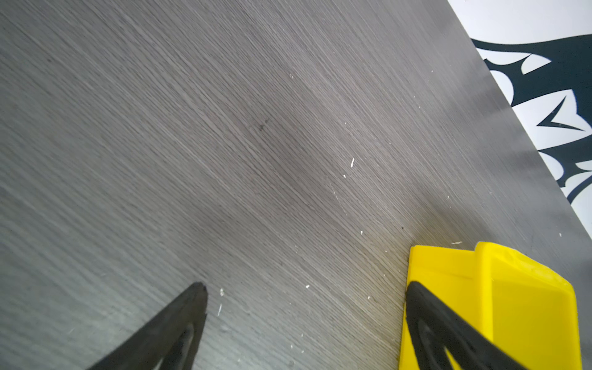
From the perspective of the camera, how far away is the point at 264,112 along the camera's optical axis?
0.594 feet

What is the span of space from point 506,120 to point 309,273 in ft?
1.65

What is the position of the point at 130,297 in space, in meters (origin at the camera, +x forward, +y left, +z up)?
(0.123, 0.099, -0.065)

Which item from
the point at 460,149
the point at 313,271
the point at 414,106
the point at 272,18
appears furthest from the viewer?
the point at 460,149

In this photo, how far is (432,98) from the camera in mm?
300

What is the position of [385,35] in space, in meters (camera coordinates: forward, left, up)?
(0.277, -0.119, 0.182)

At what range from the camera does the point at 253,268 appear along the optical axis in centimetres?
15.6

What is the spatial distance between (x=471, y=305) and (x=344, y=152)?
0.514 ft

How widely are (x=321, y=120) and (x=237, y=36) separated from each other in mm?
102

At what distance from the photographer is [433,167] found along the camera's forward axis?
0.894 feet

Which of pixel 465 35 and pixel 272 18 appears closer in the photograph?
pixel 272 18

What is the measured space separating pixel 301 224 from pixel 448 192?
22.4 cm

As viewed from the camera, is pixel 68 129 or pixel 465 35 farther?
pixel 465 35

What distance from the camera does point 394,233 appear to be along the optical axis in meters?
0.22

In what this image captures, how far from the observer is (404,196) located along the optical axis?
239 millimetres

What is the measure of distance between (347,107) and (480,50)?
15.63 inches

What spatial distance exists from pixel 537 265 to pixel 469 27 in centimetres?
41.5

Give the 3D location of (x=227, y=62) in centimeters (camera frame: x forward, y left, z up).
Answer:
(17.4, 5.9, 9.3)

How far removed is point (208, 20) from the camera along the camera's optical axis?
173mm

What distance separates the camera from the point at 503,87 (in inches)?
16.92

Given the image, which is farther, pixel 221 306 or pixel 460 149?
pixel 460 149

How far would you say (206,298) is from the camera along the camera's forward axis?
0.320ft

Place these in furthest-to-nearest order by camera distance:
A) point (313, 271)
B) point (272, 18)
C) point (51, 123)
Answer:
point (272, 18), point (313, 271), point (51, 123)
